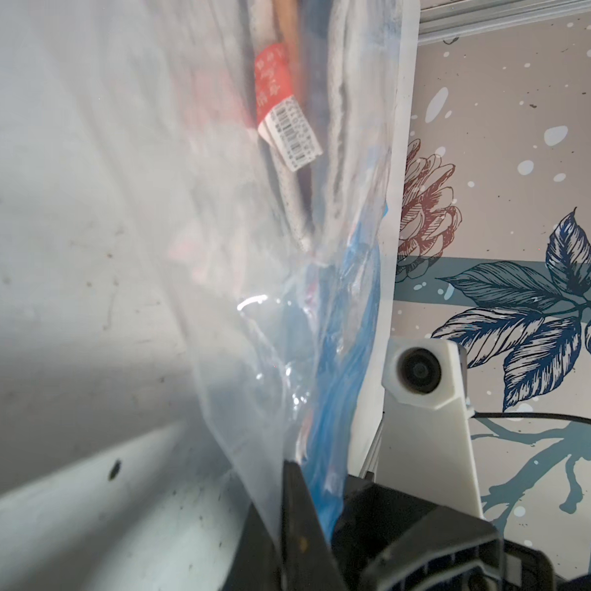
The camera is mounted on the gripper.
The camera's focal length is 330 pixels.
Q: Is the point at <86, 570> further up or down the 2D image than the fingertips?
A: Down.
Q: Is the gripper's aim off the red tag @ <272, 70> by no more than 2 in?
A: No.
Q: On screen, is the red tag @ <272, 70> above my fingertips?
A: Yes.
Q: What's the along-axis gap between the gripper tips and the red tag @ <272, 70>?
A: Roughly 0.063 m.
